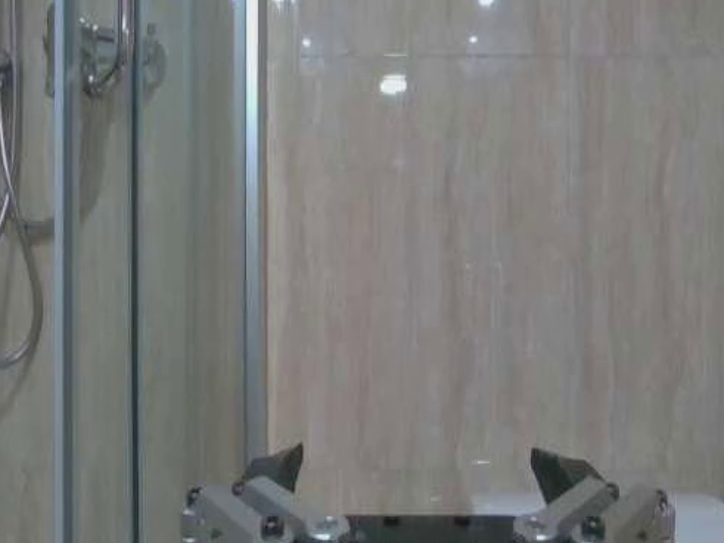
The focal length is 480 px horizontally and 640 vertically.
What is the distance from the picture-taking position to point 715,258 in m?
0.829

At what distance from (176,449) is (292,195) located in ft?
1.404

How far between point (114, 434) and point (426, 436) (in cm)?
53.1

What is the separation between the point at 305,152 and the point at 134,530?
22.97 inches

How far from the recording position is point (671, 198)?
853 millimetres

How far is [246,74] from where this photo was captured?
915 millimetres

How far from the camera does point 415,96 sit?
92.1 cm

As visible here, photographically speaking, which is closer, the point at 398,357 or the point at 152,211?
the point at 152,211

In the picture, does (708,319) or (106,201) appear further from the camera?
(708,319)

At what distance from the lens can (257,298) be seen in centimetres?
89.1

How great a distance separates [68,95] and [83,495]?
288 millimetres

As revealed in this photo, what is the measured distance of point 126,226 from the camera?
528 mm

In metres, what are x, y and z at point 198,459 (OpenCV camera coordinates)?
(-0.247, 0.213, 0.721)

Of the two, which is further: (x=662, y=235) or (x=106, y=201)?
(x=662, y=235)

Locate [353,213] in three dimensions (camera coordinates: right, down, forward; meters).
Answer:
(-0.019, -0.082, 0.920)

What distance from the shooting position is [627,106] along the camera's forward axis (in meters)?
0.880

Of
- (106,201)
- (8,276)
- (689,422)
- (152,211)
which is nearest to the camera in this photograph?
(106,201)

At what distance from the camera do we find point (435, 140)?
2.994ft

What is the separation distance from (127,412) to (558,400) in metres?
0.694

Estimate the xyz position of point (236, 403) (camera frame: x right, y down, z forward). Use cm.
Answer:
(-22.0, 17.3, 83.5)

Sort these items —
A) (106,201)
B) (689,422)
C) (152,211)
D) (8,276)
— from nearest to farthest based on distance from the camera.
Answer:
(106,201) → (152,211) → (689,422) → (8,276)

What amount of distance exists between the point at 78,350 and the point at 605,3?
96.1 cm

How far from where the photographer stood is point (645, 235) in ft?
2.797
